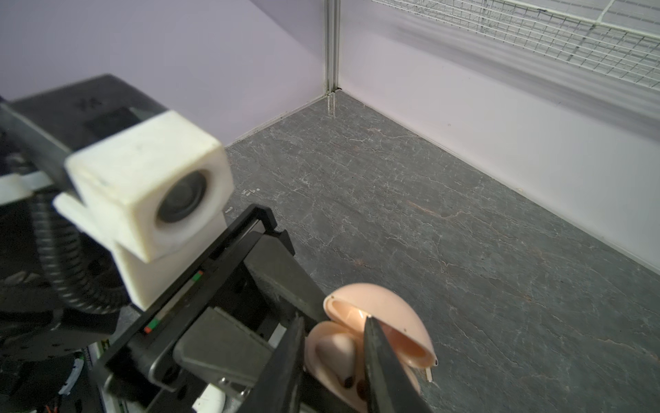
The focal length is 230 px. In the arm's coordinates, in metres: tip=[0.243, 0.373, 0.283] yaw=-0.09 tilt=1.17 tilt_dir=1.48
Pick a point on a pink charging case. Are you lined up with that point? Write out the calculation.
Pink charging case: pixel (392, 318)
Going straight down, the gripper lands at: (332, 383)
Error right in the picture ~ 0.025 m
Error up in the picture ~ 0.002 m
Picture right, in the arm's axes = (cos(yaw), sin(yaw)) = (cos(-0.09), sin(-0.09)) = (0.996, -0.090)
Picture up, in the arm's axes = (-sin(yaw), cos(yaw)) = (0.090, 0.996)
Move = error right * picture right + error up * picture up = 0.025 * (0.996, -0.090) + 0.002 * (0.090, 0.996) = (0.025, 0.000) m
New position = tip + move = (0.243, 0.373) + (0.025, 0.000) = (0.268, 0.373) m
Distance to move = sqrt(0.025**2 + 0.000**2) = 0.025 m
Lined up (within 0.02 m)? 0.025 >= 0.02, so no
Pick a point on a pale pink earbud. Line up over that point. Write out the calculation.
Pale pink earbud: pixel (336, 352)
Going straight down, the gripper lands at: (332, 383)
Error right in the picture ~ 0.003 m
Error up in the picture ~ -0.008 m (measured parallel to the ground, though from here the point appears above the landing spot)
Picture right, in the arm's axes = (cos(yaw), sin(yaw)) = (cos(-0.09), sin(-0.09)) = (0.996, -0.090)
Picture up, in the arm's axes = (-sin(yaw), cos(yaw)) = (0.090, 0.996)
Move = error right * picture right + error up * picture up = 0.003 * (0.996, -0.090) + (-0.008) * (0.090, 0.996) = (0.002, -0.008) m
New position = tip + move = (0.243, 0.373) + (0.002, -0.008) = (0.245, 0.365) m
Distance to move = sqrt(0.002**2 + (-0.008)**2) = 0.008 m
Lined up before moving (within 0.02 m)? 0.008 < 0.02, so yes
